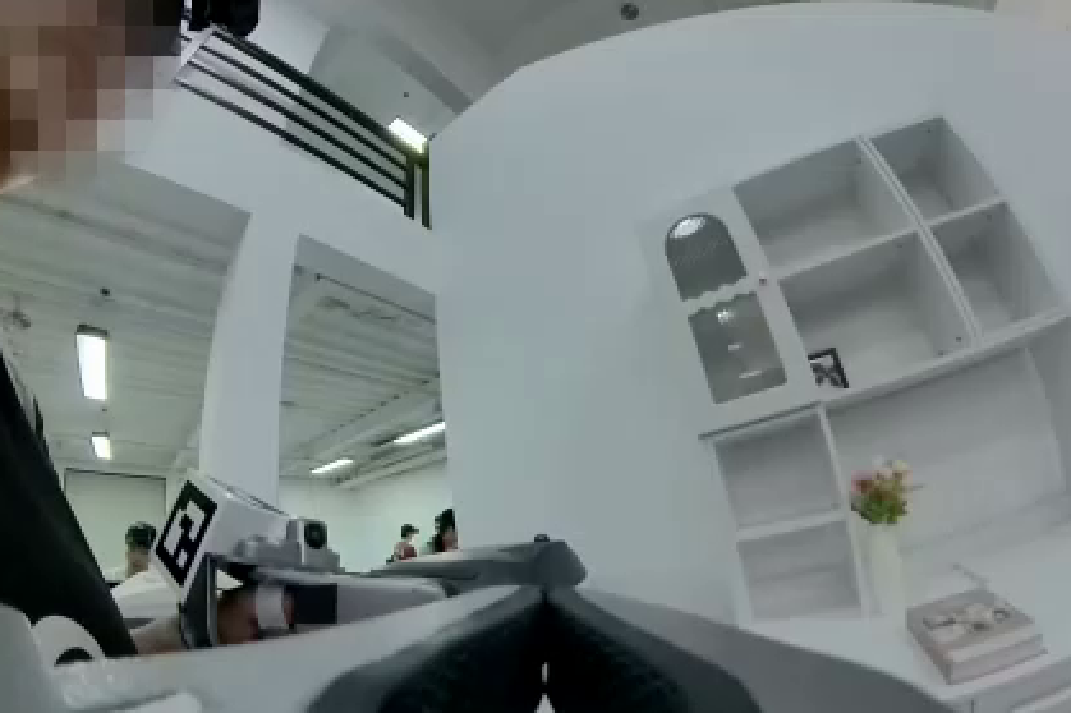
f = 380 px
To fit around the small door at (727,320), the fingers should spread 27.8 cm.
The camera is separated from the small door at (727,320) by 91.0 cm.
